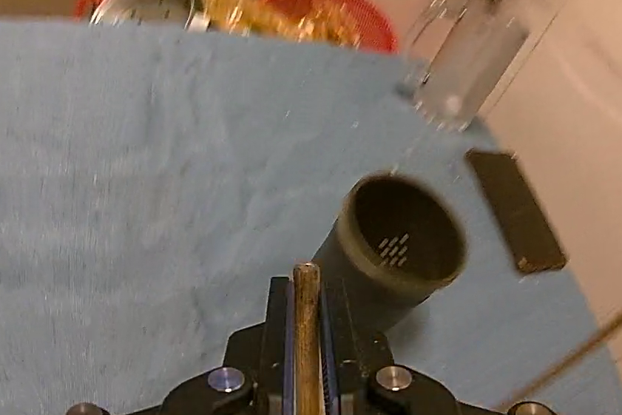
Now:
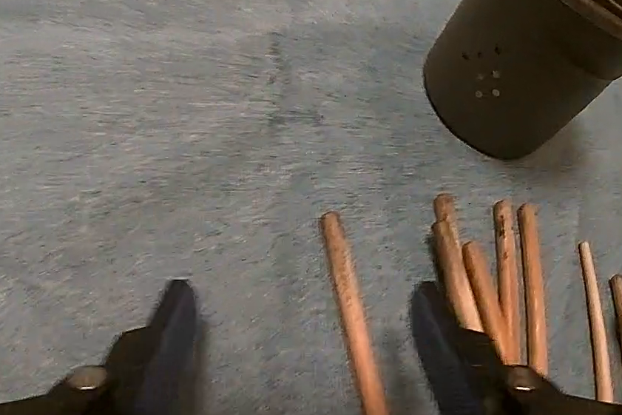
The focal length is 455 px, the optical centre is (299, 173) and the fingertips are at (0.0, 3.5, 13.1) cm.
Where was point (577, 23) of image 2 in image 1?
[386, 291]
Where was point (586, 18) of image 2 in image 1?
[394, 290]
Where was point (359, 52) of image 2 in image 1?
[252, 291]
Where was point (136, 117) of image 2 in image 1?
[116, 363]
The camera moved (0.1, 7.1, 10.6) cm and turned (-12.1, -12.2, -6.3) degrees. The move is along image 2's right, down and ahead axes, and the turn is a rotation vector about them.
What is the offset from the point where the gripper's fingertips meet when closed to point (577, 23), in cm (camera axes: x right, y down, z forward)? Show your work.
Match in image 1: (386, 291)
Lens distortion: too large to triangulate
Estimated depth ≈ 12.5 cm
Right of the camera ≈ 9.3 cm
Down from the camera ≈ -5.0 cm
From the fingertips = (right, down, depth) − fingertips = (9.3, -5.0, 12.5) − (0.0, 3.5, 13.1) = (9.3, -8.5, -0.6) cm
Between the fingers? no
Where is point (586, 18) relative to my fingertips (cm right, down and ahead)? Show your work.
Match in image 1: (394, 290)
Lens distortion: too large to triangulate
Estimated depth ≈ 12.1 cm
Right of the camera ≈ 9.4 cm
Down from the camera ≈ -5.1 cm
From the fingertips = (right, down, depth) − fingertips = (9.4, -5.1, 12.1) − (0.0, 3.5, 13.1) = (9.4, -8.6, -1.0) cm
Between the fingers? no
